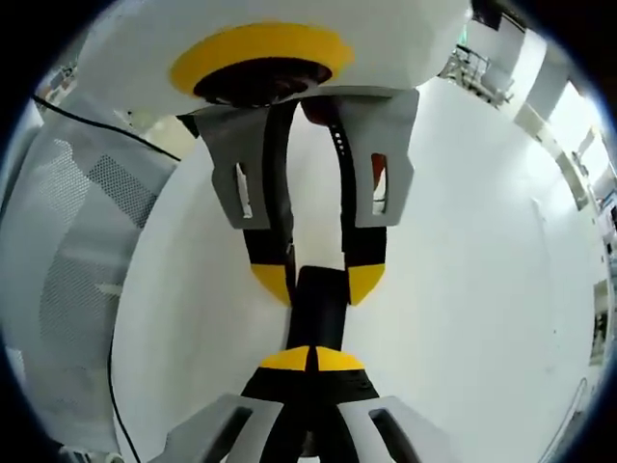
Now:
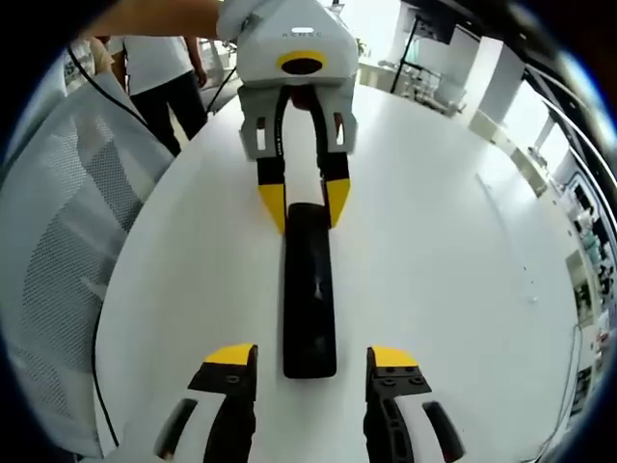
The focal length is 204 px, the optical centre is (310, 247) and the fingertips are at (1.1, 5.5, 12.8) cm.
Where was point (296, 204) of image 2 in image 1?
[309, 267]
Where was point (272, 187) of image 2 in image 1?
[268, 268]
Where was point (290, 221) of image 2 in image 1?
[299, 296]
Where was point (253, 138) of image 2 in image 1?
[232, 198]
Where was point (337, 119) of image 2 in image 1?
[378, 163]
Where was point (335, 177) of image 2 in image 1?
[364, 261]
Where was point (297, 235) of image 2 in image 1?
[305, 321]
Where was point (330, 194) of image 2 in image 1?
[352, 279]
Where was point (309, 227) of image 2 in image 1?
[324, 308]
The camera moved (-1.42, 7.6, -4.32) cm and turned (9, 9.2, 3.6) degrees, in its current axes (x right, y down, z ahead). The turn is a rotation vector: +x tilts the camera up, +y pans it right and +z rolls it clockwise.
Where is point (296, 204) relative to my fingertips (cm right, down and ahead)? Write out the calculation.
Match in image 1: (309, 267)
Lens distortion: small
Without the rotation = (309, 267) rotated by (-9, -9.2, -3.6) degrees = (278, 302)
Parallax in y = 302 - 204 = 98 px
Pixels from centre = 302 - 247 = 55 px
Depth = (focal length * move down - pixels from centre * move ahead) / parallax = (204 * 7.6 - 55 * (-4.32)) / 98 = (1550.4 - (-237.6)) / 98 = 1788 / 98 = 18.2 cm
Right of the camera = (x - centre x) * depth / focal length = (296 - 310) * 18.2 / 204 = -1.2 cm
Down from the camera = (y - centre y) * depth / focal length = (204 - 247) * 18.2 / 204 = -3.8 cm
From the fingertips = (right, down, depth) - fingertips = (-1.2, -3.8, 18.2) - (1.1, 5.5, 12.8) = (-2.3, -9.3, 5.4) cm
Would the fingertips close on that exact spot? no
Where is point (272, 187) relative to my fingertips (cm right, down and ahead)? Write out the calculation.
Match in image 1: (268, 268)
Lens distortion: small
Without the rotation = (268, 268) rotated by (-9, -9.2, -3.6) degrees = (233, 307)
Parallax in y = 307 - 187 = 120 px
Pixels from centre = 307 - 247 = 60 px
Depth = (focal length * move down - pixels from centre * move ahead) / parallax = (204 * 7.6 - 60 * (-4.32)) / 120 = (1550.4 - (-259.2)) / 120 = 1809.6 / 120 = 15.1 cm
Right of the camera ≈ -3.0 cm
Down from the camera ≈ -4.6 cm
From the fingertips = (right, down, depth) - fingertips = (-3.0, -4.6, 15.1) - (1.1, 5.5, 12.8) = (-4.1, -10.1, 2.3) cm
Would the fingertips close on that exact spot? no
